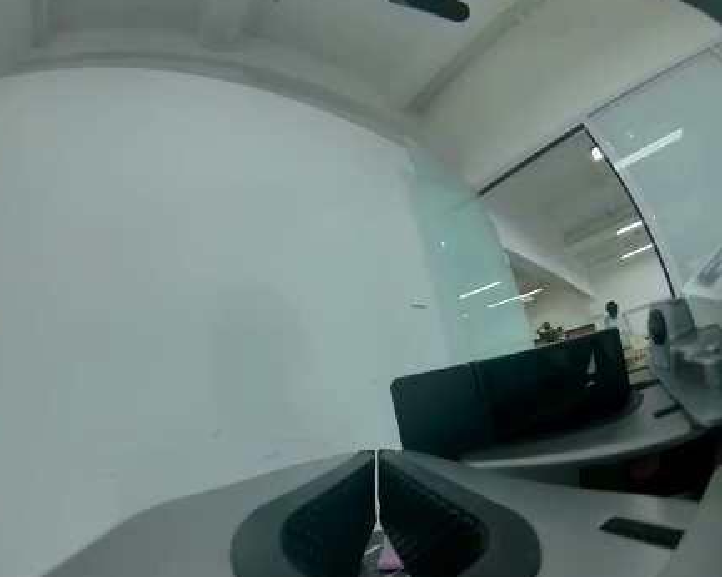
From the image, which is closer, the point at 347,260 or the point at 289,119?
the point at 347,260

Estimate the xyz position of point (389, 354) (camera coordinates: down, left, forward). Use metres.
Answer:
(0.228, -0.098, 0.845)

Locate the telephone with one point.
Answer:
(704,356)

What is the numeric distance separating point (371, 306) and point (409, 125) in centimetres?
199.7

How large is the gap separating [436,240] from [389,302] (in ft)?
1.51

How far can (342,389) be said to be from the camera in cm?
70.1

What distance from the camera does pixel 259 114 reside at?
0.96 metres

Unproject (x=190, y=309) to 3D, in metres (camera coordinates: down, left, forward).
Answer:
(0.040, 0.424, 0.567)

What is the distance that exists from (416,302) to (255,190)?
726 mm

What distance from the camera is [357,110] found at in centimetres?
181.8

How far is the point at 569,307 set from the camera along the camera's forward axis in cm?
408.7

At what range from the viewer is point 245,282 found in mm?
674

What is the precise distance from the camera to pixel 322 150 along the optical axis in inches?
42.43

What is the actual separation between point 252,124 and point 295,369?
96.3cm

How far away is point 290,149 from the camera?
0.97m

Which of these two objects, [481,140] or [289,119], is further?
[481,140]

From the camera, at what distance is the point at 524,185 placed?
2.30 metres

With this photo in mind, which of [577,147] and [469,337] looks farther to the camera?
[577,147]
